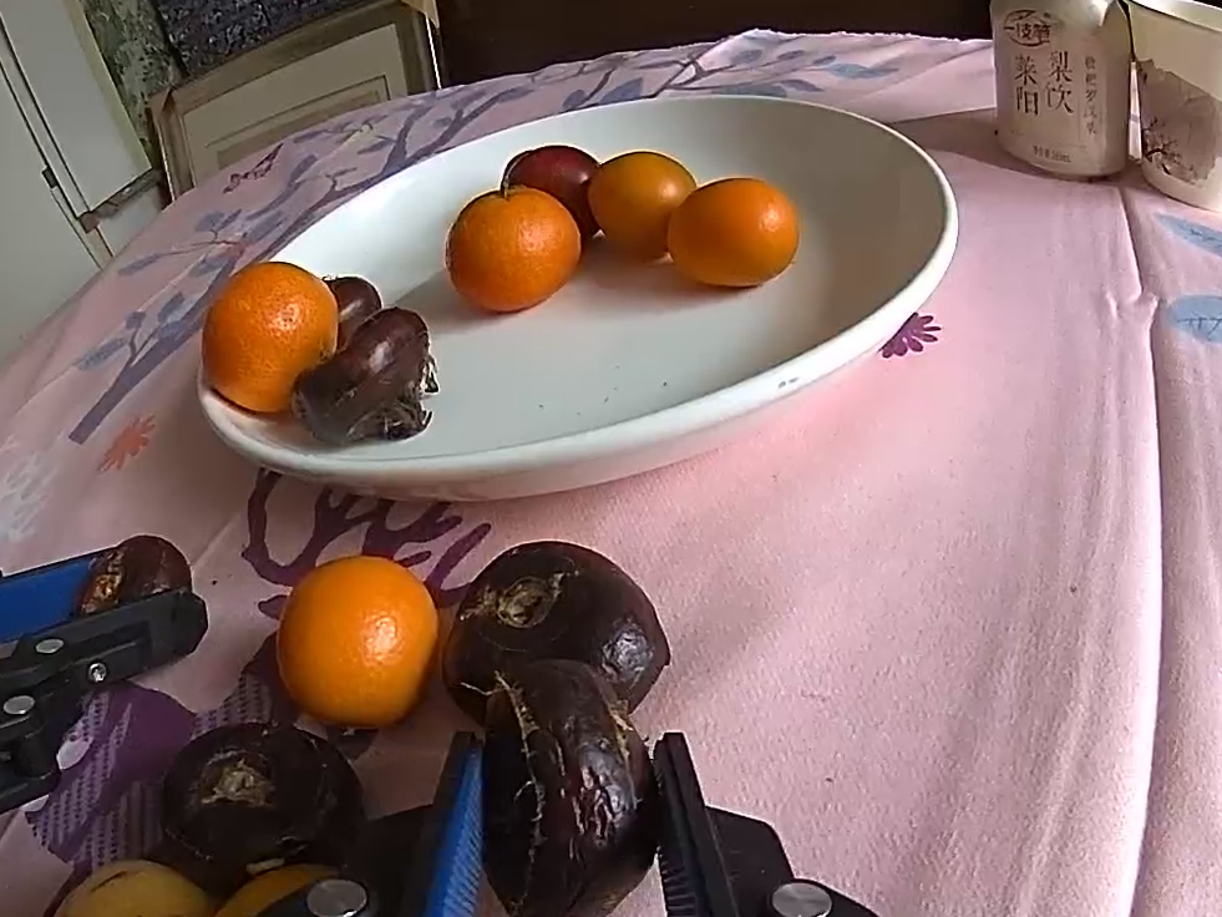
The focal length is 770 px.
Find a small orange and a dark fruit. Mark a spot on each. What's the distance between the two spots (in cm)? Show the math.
Small orange: pixel (355, 638), depth ≈ 14.6 cm
Dark fruit: pixel (549, 598), depth ≈ 15.2 cm
Offset in the image plane ≈ 3.9 cm
Depth offset = 15.2 - 14.6 = 0.6 cm
Straight-line distance = √(offset in the image plane² + depth offset²) = √(3.9² + 0.6²) = 3.9 cm
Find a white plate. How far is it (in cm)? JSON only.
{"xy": [639, 368], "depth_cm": 21.3}
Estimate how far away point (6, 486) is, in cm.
30.8
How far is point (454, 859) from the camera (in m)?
0.09
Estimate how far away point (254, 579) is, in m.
0.21
